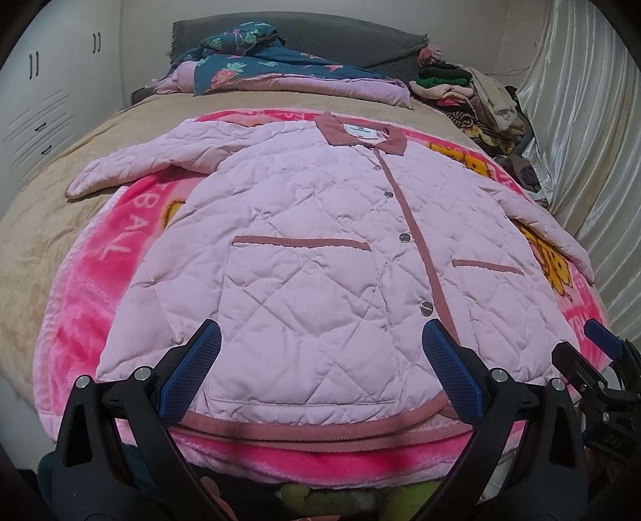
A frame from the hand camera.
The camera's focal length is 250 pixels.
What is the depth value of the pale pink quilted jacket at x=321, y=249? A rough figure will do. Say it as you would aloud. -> twenty-five centimetres
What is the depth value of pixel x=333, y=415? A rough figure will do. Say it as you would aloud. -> fifteen centimetres
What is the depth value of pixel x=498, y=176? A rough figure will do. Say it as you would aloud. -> sixty-one centimetres
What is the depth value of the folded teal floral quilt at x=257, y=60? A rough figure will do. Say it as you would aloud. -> one hundred four centimetres
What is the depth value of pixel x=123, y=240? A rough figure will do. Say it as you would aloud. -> twenty-five centimetres
